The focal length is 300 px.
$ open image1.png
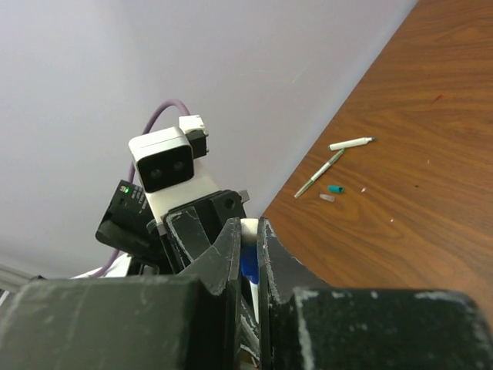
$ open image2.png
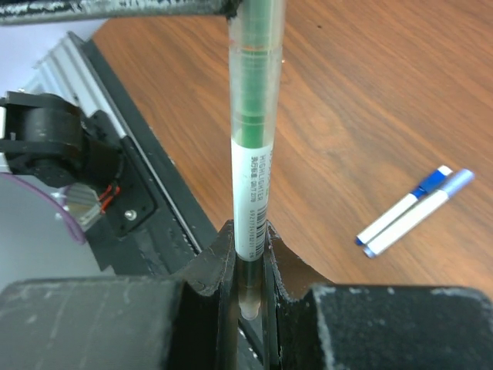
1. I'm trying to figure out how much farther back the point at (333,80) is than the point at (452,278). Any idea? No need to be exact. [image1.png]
around 15 inches
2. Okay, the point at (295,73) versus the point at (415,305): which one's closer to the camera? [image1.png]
the point at (415,305)
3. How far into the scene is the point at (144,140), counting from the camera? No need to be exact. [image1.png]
around 9 inches
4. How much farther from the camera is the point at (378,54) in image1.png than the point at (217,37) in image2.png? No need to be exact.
11 inches
